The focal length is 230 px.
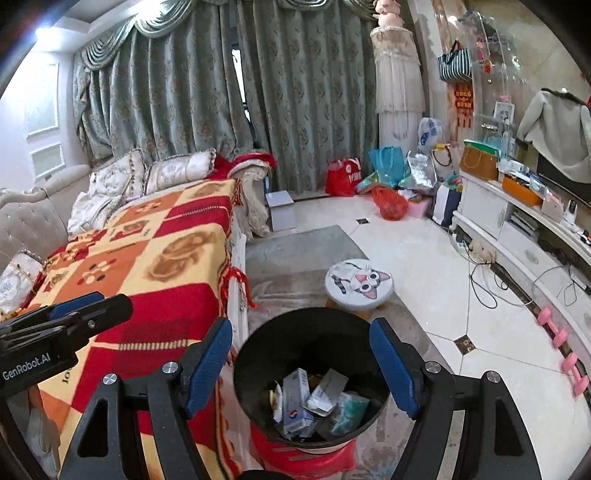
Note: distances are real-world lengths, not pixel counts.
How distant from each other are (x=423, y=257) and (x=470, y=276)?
1.031 feet

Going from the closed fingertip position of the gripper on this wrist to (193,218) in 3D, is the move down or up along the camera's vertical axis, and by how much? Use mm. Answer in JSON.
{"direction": "up", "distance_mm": 176}

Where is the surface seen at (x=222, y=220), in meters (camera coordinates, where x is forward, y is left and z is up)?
(0.648, 0.221, 0.124)

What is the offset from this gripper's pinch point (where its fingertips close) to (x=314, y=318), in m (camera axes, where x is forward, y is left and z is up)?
(0.211, -0.025, -0.049)

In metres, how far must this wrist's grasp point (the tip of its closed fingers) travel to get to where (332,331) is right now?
0.233

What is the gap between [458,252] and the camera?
1.194m

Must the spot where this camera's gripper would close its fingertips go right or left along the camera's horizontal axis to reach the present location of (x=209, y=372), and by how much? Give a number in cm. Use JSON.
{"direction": "left", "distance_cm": 3.8}

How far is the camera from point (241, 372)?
10.76 inches

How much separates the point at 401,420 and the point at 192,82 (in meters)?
2.460

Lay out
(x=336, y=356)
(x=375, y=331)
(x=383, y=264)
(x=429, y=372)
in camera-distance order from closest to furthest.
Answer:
(x=429, y=372) → (x=375, y=331) → (x=336, y=356) → (x=383, y=264)

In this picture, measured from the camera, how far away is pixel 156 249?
1.705 ft

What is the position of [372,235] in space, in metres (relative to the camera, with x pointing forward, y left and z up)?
(1.446, -0.500, 0.180)

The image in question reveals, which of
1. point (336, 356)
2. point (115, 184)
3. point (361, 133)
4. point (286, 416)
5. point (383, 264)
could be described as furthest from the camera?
point (361, 133)

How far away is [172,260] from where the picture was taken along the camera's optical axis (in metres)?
0.465

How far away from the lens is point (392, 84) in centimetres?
143.8

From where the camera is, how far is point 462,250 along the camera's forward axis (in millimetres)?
1187

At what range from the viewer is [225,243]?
58.3 cm

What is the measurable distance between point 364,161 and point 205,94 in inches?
65.42

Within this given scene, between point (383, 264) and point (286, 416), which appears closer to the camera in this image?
point (286, 416)

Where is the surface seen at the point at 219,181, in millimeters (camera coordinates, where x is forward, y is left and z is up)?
(1025, 379, 400)

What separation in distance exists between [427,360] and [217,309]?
2.443 feet

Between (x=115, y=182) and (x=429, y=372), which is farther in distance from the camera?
(x=115, y=182)

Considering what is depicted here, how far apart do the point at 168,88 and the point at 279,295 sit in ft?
6.478

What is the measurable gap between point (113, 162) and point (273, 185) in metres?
1.688

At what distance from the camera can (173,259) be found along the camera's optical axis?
0.471 metres

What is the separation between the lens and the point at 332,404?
30.7 centimetres

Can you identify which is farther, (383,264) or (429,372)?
(383,264)
